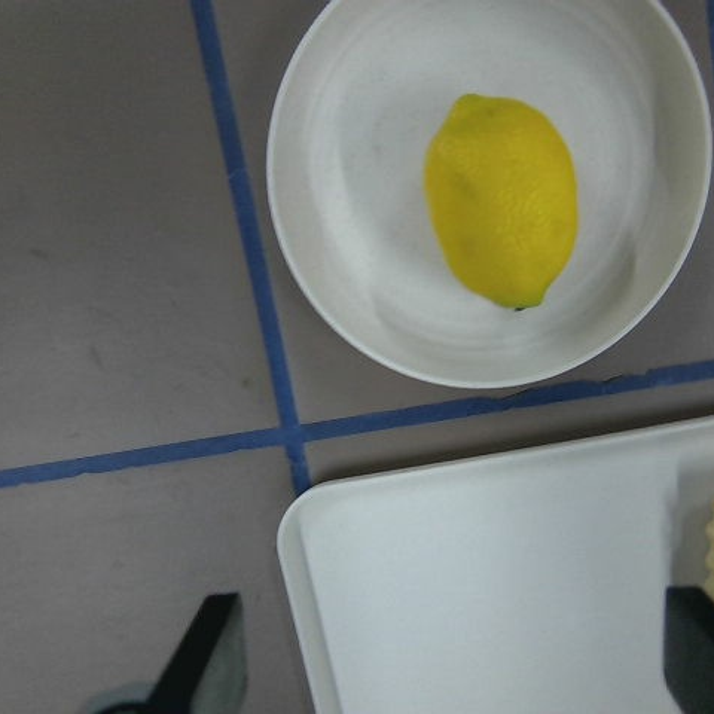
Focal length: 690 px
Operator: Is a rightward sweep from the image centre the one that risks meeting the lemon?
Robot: yes
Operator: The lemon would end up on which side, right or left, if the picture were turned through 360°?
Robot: right
